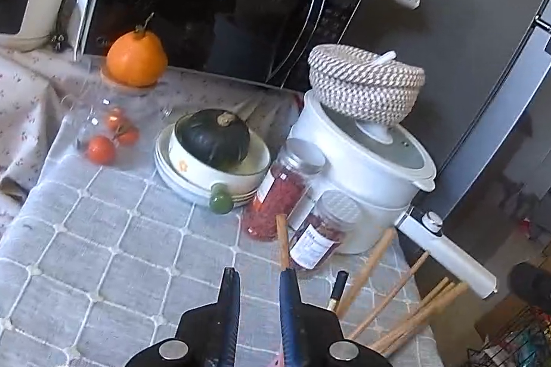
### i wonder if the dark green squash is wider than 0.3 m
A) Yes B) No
B

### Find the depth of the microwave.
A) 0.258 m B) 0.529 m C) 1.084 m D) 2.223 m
B

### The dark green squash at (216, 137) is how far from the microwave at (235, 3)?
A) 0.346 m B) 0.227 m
B

